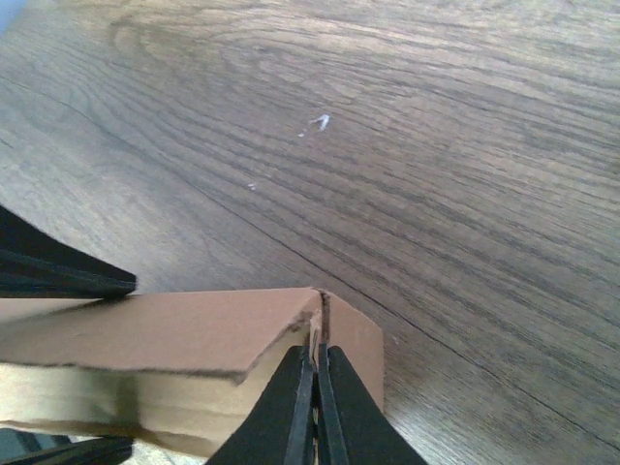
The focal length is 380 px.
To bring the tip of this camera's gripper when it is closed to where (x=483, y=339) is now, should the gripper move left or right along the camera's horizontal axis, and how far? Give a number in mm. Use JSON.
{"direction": "right", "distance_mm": 80}

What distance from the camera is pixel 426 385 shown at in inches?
6.96

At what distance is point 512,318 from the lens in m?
0.17

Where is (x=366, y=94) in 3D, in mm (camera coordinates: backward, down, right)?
(-244, -89, 38)

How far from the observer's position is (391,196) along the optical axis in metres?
0.21

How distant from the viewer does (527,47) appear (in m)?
0.21

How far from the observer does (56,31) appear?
43.0 cm

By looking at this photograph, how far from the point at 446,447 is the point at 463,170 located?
13.7 cm

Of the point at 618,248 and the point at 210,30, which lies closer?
the point at 618,248

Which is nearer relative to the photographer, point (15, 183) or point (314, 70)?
point (314, 70)

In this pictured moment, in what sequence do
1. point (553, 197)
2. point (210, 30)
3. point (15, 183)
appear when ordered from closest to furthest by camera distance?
point (553, 197) → point (210, 30) → point (15, 183)

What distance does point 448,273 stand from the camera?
19.0 centimetres

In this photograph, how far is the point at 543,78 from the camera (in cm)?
20.5

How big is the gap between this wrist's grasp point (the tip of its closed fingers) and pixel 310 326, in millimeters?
11

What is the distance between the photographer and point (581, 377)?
0.16 meters

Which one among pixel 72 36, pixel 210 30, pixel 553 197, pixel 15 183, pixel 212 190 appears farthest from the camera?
pixel 72 36

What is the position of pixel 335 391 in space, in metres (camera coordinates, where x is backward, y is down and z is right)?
(-0.069, 0.029, 0.005)

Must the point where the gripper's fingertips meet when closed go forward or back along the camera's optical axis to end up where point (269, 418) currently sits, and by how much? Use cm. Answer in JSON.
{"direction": "back", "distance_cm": 3.5}

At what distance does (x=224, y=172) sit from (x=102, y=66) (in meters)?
0.22

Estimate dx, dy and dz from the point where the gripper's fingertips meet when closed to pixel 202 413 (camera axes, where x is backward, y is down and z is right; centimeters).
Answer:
(-1.6, 1.9, -3.3)

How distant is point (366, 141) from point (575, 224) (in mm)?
118

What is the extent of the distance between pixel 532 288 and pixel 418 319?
0.176 feet

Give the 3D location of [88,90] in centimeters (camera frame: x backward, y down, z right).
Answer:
(-36.6, -13.9, -21.5)

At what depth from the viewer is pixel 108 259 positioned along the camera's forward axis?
0.922ft

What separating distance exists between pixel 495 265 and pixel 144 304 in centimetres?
15.7

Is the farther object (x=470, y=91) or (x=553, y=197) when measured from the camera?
(x=470, y=91)

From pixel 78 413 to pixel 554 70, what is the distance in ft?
0.90
